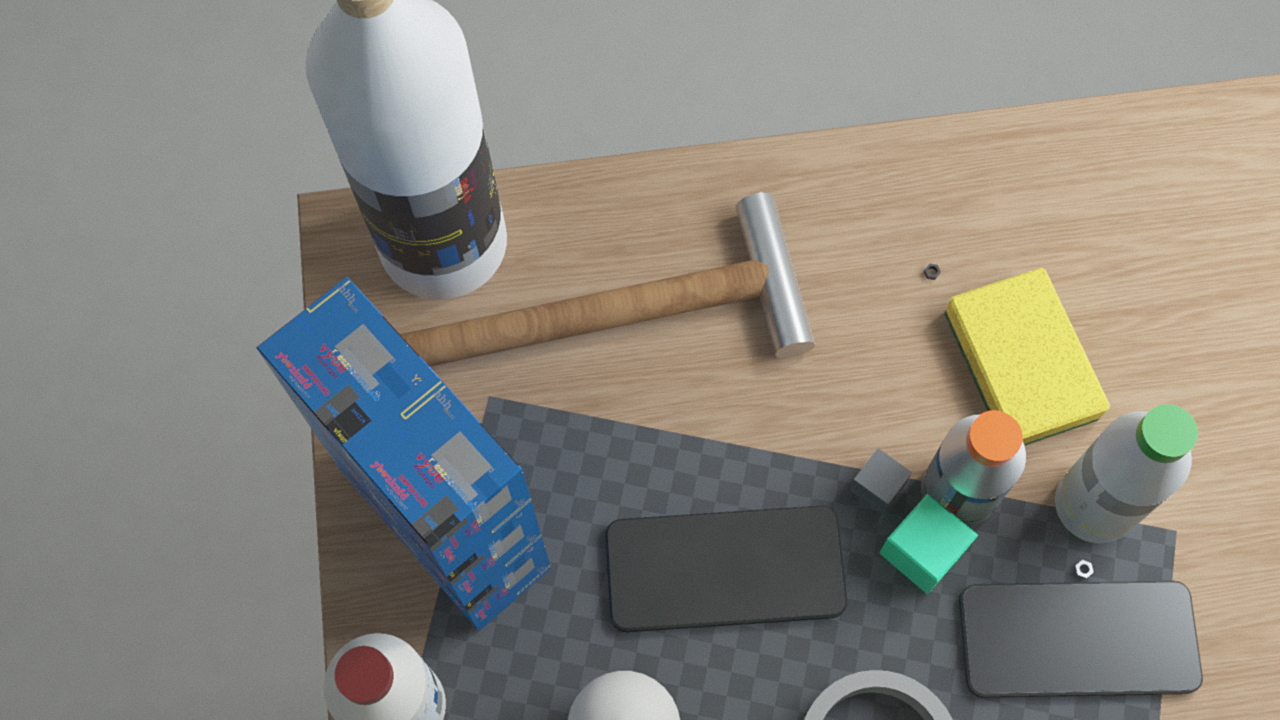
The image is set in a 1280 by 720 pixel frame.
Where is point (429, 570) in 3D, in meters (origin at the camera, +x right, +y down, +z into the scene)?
(-0.128, 0.128, 0.936)

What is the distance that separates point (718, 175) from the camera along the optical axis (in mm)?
1070

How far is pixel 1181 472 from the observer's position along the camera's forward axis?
0.869 metres

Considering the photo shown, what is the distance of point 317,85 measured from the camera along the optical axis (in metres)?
0.824

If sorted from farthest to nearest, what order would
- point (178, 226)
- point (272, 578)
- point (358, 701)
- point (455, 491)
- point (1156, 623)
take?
point (178, 226)
point (272, 578)
point (1156, 623)
point (358, 701)
point (455, 491)

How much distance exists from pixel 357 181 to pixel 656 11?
138.0cm

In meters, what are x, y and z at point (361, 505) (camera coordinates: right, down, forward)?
(-0.179, 0.093, 0.990)

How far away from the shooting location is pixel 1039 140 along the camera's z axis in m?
1.077

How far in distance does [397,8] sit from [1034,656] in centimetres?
53.6

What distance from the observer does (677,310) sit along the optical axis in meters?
1.018

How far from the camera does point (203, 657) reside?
74.47 inches

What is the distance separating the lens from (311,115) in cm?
215.5

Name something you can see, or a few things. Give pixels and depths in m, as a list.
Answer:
- box (411, 450): 0.769 m
- block (927, 543): 0.937 m

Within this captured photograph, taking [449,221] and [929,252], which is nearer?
[449,221]

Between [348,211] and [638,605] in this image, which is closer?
[638,605]

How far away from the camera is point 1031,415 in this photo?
3.214ft

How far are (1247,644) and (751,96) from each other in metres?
1.340

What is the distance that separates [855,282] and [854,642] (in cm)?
24.3
